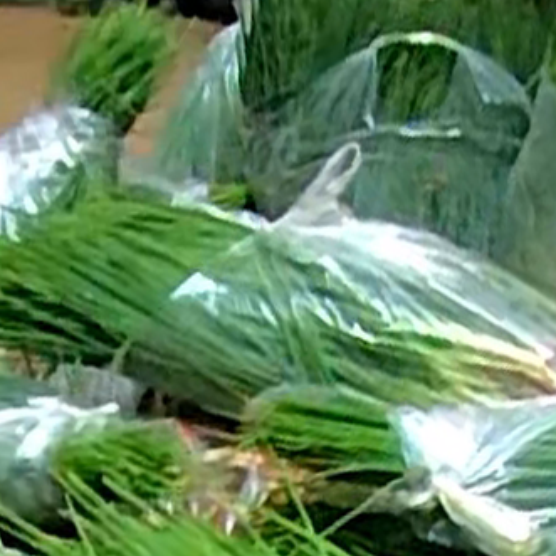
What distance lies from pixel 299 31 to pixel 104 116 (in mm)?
273

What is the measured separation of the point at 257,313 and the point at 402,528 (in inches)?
10.07

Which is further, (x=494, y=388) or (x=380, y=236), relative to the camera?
(x=380, y=236)

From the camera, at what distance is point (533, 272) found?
4.413 feet

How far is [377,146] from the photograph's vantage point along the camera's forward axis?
1.53 meters

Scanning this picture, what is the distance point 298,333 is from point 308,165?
45.6cm

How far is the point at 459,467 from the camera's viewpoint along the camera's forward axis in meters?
1.03

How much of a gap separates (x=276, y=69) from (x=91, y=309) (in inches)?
18.93

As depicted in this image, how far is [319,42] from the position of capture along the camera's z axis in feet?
5.41

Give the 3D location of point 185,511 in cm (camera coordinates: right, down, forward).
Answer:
(-7.9, 19.9, 109.7)

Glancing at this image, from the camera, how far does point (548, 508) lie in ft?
3.30

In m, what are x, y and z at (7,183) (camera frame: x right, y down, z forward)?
(-0.330, -0.113, 1.645)

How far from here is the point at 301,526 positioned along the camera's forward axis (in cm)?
105.8

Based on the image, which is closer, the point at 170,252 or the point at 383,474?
the point at 383,474

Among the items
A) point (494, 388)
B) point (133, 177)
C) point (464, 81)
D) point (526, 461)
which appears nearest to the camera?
point (526, 461)

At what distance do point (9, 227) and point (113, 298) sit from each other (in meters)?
0.16

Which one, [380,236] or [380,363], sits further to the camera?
[380,236]

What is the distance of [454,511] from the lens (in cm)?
101.5

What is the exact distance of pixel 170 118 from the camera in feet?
5.61

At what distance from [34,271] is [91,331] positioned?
76mm

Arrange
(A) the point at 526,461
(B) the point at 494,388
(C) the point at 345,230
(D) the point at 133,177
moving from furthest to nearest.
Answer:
(D) the point at 133,177, (C) the point at 345,230, (B) the point at 494,388, (A) the point at 526,461

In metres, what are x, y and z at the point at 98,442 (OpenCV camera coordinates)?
(-0.150, 0.138, 1.088)

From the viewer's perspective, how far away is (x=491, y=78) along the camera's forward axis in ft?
4.94
